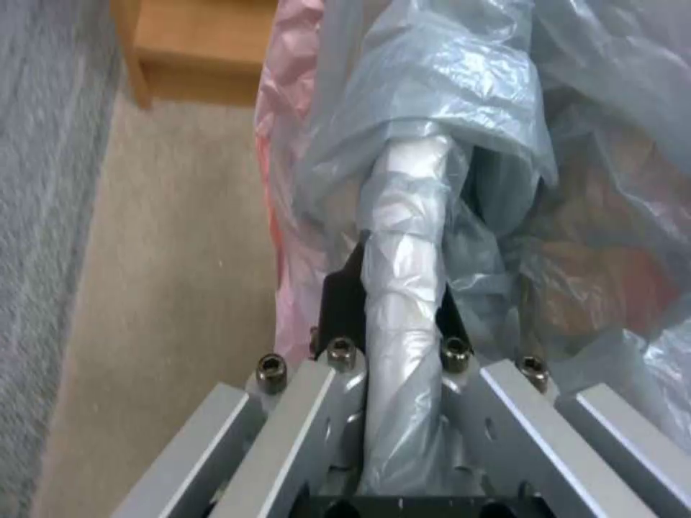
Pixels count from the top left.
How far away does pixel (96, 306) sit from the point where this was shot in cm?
34.9 centimetres.
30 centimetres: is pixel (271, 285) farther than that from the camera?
Yep.
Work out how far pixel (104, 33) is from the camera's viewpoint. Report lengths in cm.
46.3 centimetres.
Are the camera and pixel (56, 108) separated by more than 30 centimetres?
Yep.
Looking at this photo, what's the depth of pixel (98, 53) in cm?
45.0 centimetres.
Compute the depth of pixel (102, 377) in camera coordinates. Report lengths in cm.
32.9 centimetres.
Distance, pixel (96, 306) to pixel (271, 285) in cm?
17.2 centimetres.
